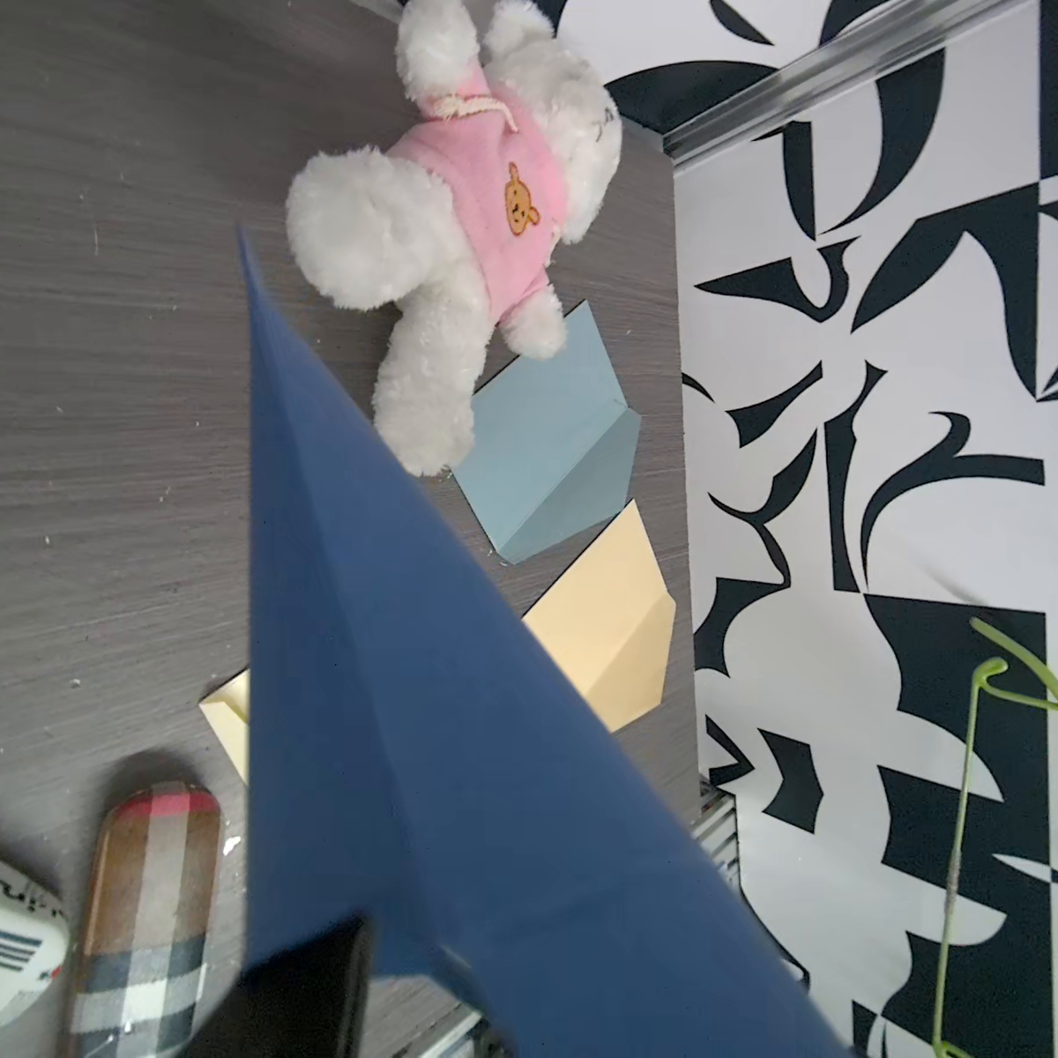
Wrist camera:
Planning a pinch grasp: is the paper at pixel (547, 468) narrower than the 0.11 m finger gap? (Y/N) N.
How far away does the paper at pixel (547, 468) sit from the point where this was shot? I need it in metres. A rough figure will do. 0.53 m.
